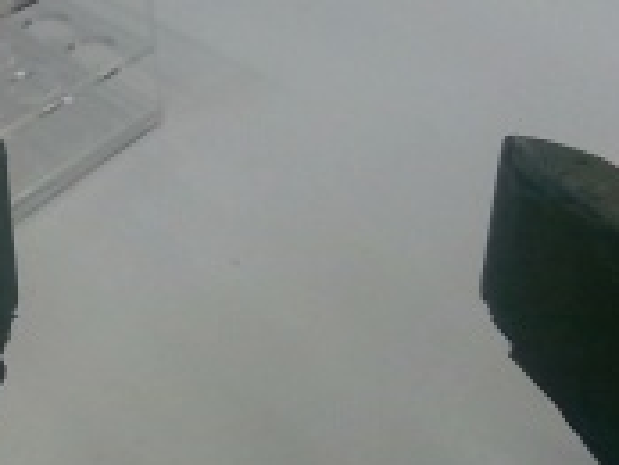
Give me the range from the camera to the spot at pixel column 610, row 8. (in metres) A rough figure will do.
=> 0.34 m
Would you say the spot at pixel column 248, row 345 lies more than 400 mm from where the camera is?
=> no
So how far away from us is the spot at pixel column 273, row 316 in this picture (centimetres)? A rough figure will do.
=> 22 cm
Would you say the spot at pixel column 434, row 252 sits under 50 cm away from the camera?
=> yes
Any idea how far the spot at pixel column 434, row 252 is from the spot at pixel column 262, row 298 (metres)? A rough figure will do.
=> 0.05 m
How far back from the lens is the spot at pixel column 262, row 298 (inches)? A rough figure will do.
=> 9 in
